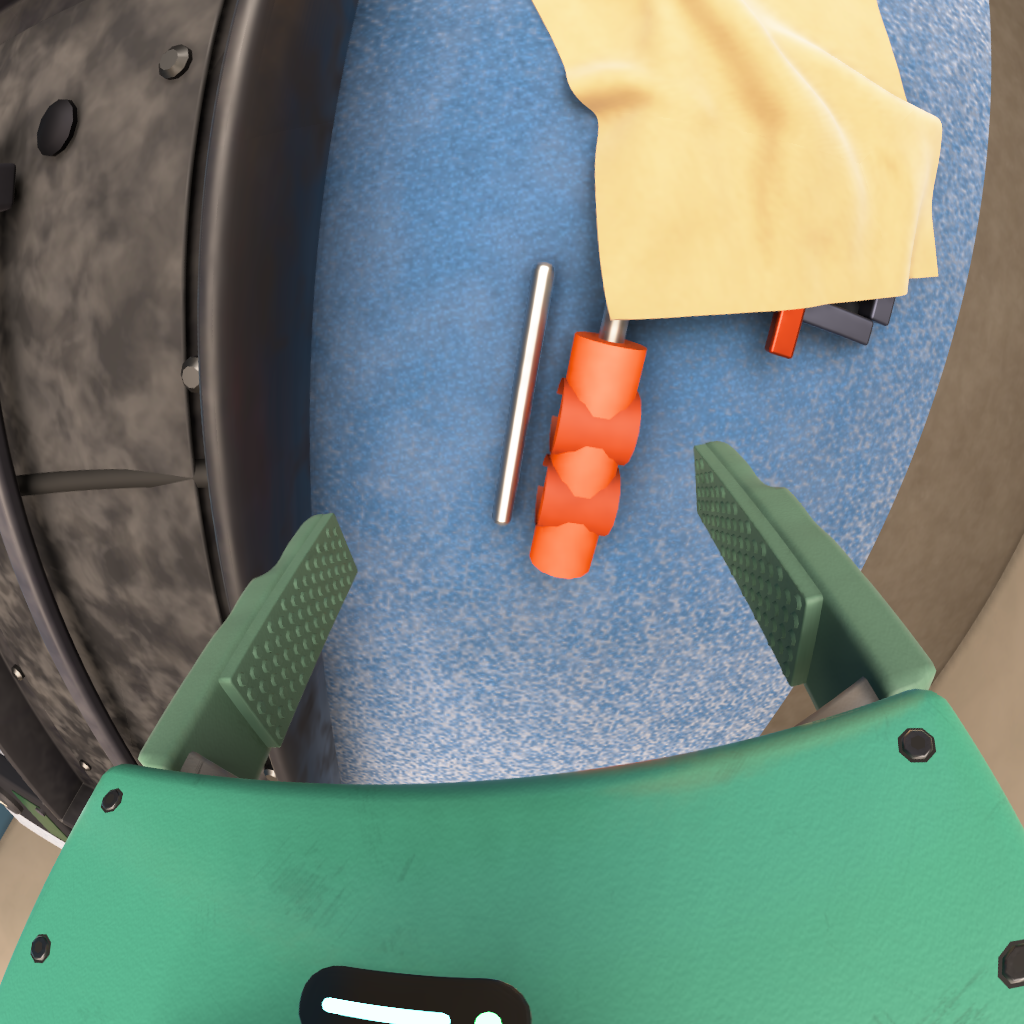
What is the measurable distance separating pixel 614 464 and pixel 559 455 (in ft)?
0.087

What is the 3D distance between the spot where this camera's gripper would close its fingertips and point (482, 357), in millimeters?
125

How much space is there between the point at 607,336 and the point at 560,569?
0.386 feet

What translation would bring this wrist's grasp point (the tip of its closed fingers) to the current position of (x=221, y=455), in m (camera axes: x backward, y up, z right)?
(-0.030, 0.022, -0.112)

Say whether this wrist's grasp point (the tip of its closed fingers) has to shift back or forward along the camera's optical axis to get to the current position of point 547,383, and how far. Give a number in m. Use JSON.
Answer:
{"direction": "forward", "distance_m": 0.104}

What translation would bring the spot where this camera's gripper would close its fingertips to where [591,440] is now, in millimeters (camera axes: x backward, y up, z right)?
(-81, 32, 35)

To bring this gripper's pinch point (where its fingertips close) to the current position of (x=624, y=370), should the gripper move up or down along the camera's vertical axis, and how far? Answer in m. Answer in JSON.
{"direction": "up", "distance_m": 0.061}

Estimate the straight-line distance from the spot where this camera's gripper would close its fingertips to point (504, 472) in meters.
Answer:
0.118

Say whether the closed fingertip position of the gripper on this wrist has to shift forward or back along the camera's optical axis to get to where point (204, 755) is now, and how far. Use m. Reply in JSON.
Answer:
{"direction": "back", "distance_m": 0.069}

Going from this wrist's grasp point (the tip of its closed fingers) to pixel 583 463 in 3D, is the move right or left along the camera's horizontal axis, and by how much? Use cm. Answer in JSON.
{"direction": "right", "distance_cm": 3.2}

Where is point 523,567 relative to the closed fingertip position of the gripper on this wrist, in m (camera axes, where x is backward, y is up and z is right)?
(-0.156, -0.032, 0.006)

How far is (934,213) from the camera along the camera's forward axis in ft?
0.610

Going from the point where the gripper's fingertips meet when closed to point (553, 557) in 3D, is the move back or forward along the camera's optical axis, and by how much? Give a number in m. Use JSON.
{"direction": "forward", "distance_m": 0.114}

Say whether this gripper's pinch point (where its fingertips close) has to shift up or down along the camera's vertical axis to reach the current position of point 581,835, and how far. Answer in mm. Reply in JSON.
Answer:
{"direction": "down", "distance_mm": 28}

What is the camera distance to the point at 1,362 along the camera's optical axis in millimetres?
220

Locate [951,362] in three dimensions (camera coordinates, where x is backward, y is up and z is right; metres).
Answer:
(-0.874, 0.355, 1.045)

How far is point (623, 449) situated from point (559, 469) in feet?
0.105

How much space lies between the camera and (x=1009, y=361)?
0.847m

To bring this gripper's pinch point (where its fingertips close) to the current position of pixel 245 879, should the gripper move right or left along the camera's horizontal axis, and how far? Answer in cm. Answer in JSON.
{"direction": "left", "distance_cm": 2.7}

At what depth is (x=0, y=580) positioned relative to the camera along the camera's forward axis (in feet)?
1.033
